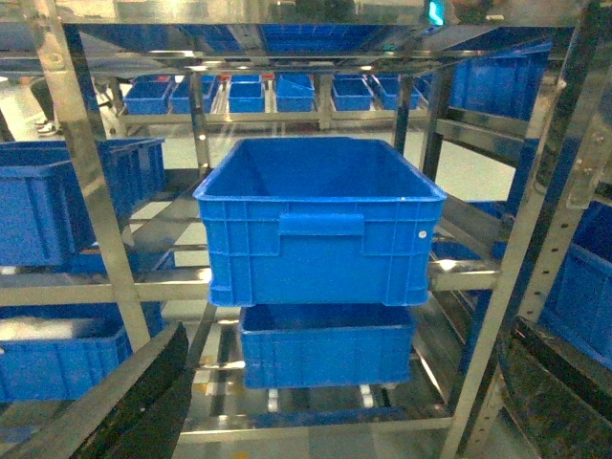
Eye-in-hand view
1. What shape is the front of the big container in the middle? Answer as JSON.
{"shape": "rectangular"}
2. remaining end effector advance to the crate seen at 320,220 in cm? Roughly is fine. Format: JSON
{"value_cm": 34}
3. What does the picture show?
Blue plastic crates sit on a metal shelving rack, with dark gripper fingers visible at the lower left and right edges.
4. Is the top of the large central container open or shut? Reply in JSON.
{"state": "open"}
